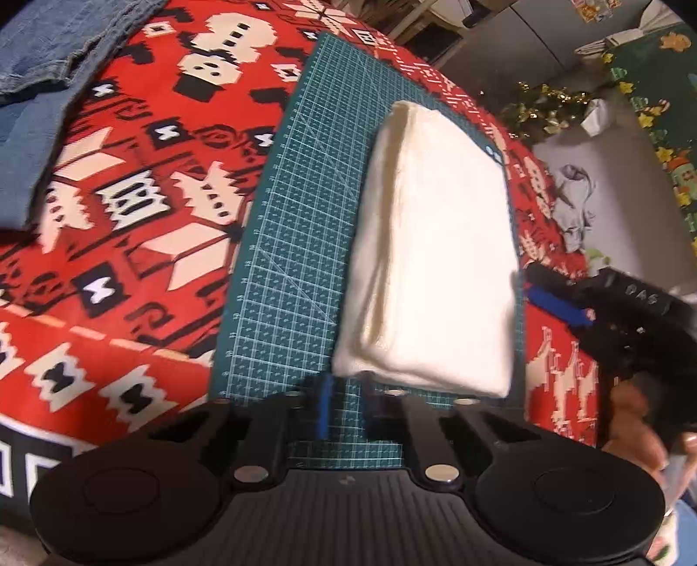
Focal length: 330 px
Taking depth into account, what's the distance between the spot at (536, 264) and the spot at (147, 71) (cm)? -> 32.0 centimeters.
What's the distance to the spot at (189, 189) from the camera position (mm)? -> 162 millimeters.
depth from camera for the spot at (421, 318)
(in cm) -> 17.6 centimeters.
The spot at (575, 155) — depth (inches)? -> 45.5 inches.
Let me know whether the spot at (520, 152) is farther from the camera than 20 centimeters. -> Yes.
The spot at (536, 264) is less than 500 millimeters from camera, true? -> Yes.
